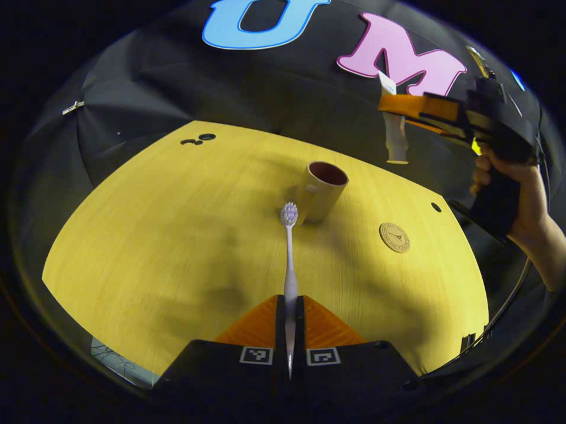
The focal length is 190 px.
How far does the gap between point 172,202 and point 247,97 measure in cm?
41.8

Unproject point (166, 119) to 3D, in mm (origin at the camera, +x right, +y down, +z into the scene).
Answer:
(-412, -368, 494)

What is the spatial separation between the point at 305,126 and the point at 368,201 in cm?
32.4

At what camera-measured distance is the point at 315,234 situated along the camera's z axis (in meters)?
0.328

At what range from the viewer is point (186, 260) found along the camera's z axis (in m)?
0.234

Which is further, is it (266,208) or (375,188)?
(375,188)

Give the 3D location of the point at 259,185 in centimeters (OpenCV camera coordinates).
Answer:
(-5.0, -6.2, 38.7)

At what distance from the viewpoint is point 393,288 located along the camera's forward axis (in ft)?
0.894

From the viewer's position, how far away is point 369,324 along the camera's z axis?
0.712 feet

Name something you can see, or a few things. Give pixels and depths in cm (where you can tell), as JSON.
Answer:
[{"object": "toothbrush", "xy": [290, 259]}, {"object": "cup", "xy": [323, 191], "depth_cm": 28.9}]

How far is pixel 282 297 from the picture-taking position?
0.432ft

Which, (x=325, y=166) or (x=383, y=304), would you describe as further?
(x=325, y=166)

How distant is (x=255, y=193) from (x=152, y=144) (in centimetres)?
37.5

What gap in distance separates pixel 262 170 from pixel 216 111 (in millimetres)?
333

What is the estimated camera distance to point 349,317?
22.4 cm

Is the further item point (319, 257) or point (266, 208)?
point (266, 208)

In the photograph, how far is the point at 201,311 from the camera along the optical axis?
19.0 centimetres

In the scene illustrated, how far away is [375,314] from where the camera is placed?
231 mm
